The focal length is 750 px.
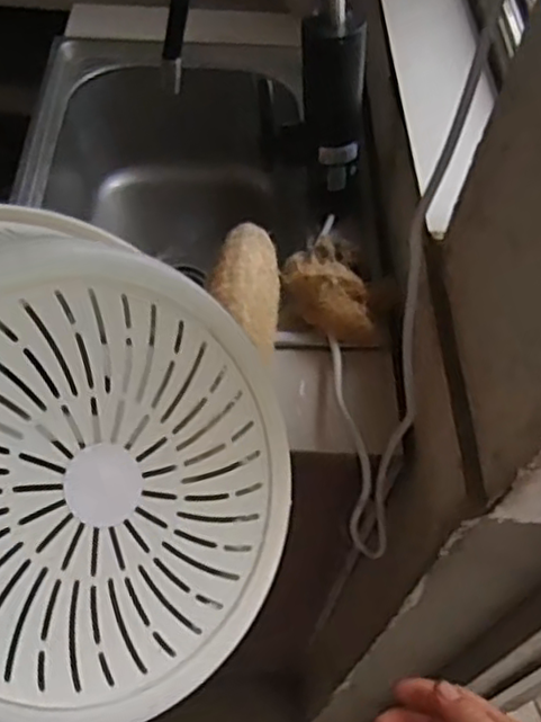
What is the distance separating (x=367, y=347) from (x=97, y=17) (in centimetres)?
67.6

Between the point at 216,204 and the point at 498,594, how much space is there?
694 millimetres

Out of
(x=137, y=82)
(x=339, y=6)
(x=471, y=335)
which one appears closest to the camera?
(x=471, y=335)

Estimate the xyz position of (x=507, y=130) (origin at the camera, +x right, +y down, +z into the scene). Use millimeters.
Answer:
(169, -164, 549)

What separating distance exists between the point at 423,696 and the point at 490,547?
0.24 m

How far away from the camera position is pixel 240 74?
104.4cm

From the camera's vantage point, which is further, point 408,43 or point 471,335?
point 408,43

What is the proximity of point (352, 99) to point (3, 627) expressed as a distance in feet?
2.03

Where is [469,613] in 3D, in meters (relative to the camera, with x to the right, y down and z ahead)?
(0.197, 0.251, 0.739)

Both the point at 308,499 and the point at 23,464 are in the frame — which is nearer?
the point at 23,464

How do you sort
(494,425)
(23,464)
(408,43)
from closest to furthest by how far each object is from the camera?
1. (23,464)
2. (494,425)
3. (408,43)

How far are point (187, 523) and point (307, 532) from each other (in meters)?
0.91

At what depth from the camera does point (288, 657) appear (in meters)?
1.23

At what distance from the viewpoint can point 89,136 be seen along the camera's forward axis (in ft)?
3.48

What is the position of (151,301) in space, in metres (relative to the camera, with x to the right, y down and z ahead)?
(-0.059, -0.029, 0.367)

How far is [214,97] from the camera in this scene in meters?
1.06

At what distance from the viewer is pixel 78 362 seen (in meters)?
0.34

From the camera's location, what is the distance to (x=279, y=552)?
1.320 ft

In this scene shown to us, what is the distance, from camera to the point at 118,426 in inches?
13.80

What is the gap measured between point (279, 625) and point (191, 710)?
0.643 feet

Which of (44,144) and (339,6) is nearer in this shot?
(339,6)

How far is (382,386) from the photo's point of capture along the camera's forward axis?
2.359 ft

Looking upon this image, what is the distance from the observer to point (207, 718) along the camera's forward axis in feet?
3.90
